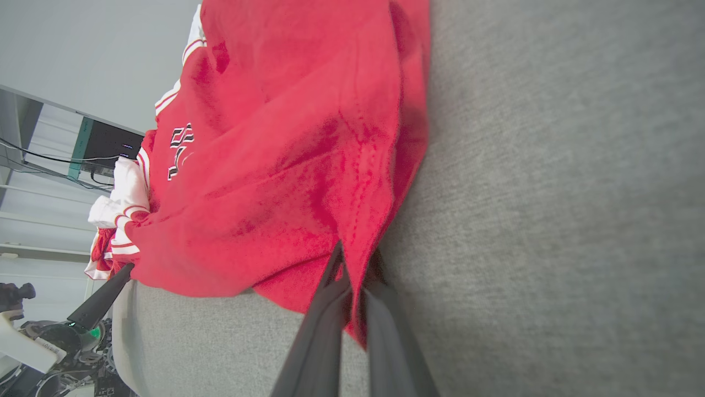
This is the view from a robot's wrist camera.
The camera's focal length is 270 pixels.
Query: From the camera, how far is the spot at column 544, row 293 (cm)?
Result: 6.6 cm
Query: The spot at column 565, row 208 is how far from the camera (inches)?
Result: 2.6 in
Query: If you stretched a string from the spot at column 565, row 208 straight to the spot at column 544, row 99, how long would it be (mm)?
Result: 30 mm
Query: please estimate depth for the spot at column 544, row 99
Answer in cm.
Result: 7.2 cm
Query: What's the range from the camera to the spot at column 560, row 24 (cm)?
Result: 7.1 cm
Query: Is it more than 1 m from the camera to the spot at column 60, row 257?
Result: Yep
